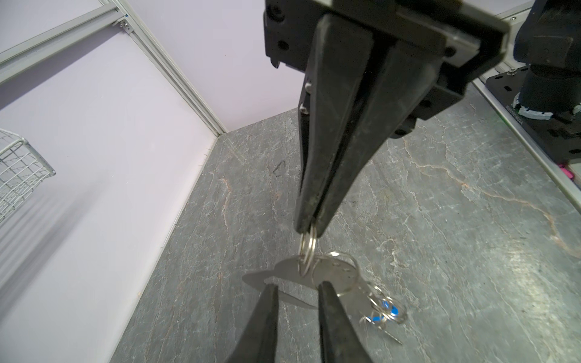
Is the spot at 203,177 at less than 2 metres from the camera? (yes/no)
Yes
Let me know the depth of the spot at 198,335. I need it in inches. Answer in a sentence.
The distance between the lens and the spot at 198,335 is 13.1 inches.
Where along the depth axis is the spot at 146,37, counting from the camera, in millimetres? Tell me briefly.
The spot at 146,37 sits 569 millimetres from the camera.
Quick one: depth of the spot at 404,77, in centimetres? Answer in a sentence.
The camera sees the spot at 404,77 at a depth of 7.7 centimetres.
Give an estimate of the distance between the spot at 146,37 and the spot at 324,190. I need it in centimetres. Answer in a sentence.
A straight line from the spot at 146,37 to the spot at 324,190 would be 74.4 centimetres long.
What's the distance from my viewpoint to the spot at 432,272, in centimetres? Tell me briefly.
The spot at 432,272 sits 25.0 centimetres from the camera.
